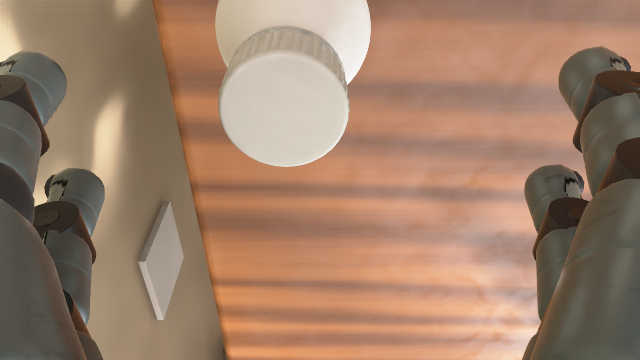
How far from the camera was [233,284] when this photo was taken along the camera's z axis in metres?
0.397

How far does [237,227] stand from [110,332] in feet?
1.404

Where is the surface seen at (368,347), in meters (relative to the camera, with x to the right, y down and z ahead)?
(0.047, 0.163, 0.451)

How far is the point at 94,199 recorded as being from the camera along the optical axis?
13.7 centimetres

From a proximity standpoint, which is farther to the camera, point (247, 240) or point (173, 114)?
point (173, 114)

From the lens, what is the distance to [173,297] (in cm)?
95.3

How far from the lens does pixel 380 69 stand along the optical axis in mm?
285

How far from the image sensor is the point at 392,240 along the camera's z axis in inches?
14.50

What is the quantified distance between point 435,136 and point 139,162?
60.2 cm

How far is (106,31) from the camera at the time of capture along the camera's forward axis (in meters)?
0.662

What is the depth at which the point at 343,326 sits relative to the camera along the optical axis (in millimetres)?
432

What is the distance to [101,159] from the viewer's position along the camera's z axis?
0.643 metres

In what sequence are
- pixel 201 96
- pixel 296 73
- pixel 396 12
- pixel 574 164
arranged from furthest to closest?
1. pixel 574 164
2. pixel 201 96
3. pixel 396 12
4. pixel 296 73

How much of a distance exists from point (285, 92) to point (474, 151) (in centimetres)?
24.0

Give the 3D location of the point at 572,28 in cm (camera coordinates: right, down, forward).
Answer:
(14.7, -8.8, 27.1)

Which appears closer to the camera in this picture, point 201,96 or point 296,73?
point 296,73

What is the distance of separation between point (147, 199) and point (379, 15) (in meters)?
0.656

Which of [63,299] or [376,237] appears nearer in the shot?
[63,299]

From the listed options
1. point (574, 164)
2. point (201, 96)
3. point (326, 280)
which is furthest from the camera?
point (326, 280)

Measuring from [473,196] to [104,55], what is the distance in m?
0.554

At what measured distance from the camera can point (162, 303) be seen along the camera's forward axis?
0.842 metres

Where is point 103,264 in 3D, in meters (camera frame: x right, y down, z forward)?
(-0.302, 0.118, 0.646)

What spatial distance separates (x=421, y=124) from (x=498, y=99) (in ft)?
0.165
